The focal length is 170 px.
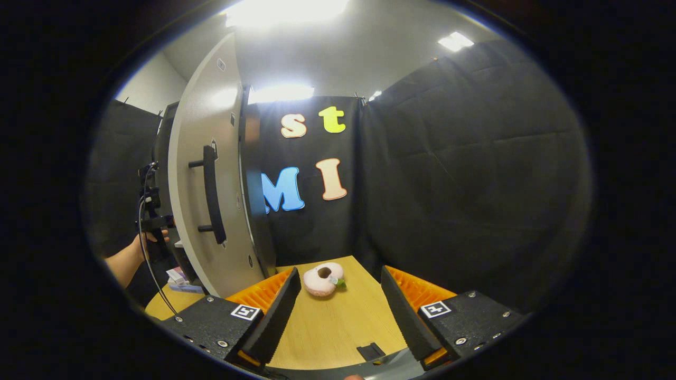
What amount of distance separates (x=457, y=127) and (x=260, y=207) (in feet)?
2.785

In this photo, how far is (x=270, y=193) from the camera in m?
0.935

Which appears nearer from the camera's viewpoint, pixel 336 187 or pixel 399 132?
pixel 399 132

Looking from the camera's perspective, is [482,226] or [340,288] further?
[340,288]

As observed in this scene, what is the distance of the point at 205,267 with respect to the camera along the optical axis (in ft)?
0.461

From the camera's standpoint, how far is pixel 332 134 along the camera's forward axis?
41.75 inches

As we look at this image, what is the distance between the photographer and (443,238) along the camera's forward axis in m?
0.588

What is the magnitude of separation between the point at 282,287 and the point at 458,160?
696 mm

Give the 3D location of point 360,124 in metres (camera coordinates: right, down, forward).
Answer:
(0.153, -0.552, 1.083)

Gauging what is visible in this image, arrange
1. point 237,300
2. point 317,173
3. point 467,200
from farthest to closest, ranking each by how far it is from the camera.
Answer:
point 317,173 → point 467,200 → point 237,300

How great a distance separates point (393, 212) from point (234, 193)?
2.435 ft

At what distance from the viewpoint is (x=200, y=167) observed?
0.174 meters

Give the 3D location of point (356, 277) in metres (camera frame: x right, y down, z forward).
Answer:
(0.079, 0.438, 0.688)

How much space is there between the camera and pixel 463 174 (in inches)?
20.09

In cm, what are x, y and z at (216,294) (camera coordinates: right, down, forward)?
(-16.0, 14.9, 13.6)

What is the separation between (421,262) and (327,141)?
0.962m

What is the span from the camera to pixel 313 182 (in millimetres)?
993

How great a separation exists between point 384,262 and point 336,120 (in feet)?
3.630

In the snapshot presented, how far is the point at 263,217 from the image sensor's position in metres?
0.618

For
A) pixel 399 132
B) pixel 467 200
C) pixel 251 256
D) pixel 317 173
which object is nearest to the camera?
pixel 251 256

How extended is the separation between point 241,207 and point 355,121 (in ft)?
3.352

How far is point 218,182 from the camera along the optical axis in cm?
25.3

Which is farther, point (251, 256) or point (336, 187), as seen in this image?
point (336, 187)
